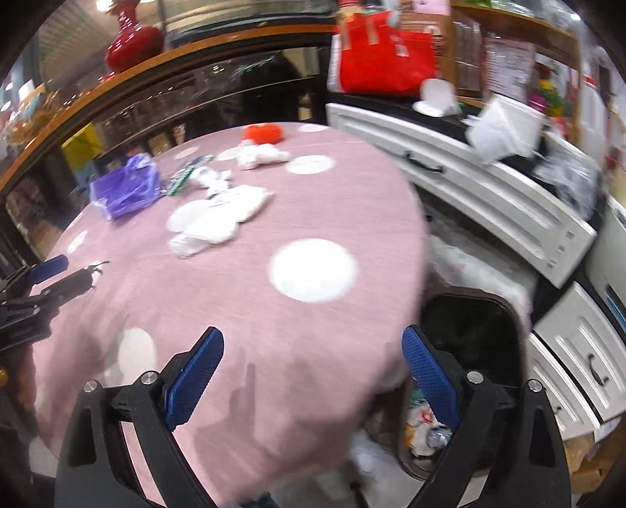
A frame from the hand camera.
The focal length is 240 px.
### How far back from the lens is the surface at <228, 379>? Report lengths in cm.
About 13.6 centimeters

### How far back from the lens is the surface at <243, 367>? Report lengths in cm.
About 14.1 centimeters

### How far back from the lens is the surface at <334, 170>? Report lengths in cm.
About 31.4 centimeters

